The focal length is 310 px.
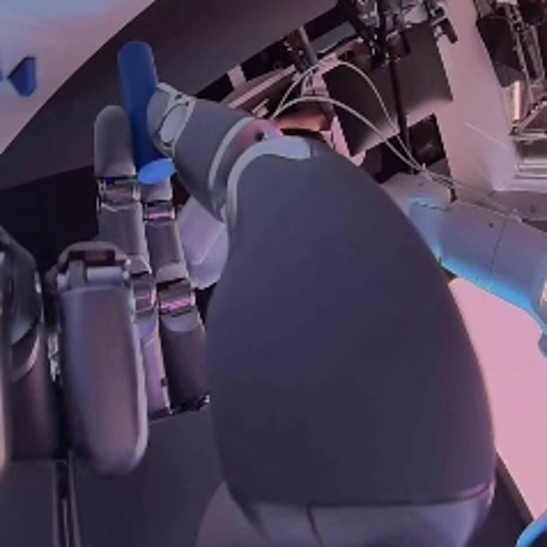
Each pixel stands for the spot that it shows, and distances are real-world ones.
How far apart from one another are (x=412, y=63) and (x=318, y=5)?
0.97 metres

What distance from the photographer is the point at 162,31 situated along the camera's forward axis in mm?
257

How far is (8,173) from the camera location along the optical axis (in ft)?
0.99

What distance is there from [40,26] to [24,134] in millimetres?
177

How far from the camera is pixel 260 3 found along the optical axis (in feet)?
1.11

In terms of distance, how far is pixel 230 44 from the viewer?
16.81 inches

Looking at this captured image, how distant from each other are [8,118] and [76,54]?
3.45 inches

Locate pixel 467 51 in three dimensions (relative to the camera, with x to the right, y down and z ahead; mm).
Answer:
(1869, -1551, 2280)

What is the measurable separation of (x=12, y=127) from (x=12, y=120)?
1.5 cm

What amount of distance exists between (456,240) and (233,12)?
0.39m

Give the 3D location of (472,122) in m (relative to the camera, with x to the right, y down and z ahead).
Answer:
(1.958, -1.081, 2.530)

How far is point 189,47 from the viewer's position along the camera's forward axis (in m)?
0.34

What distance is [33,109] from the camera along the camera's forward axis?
0.712ft

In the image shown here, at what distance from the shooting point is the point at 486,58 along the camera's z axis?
7.454ft

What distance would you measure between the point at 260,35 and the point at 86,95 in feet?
1.04

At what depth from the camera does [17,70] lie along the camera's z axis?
0.14m

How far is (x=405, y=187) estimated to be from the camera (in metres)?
0.44

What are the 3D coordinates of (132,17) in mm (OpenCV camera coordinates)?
(-114, -170, 200)
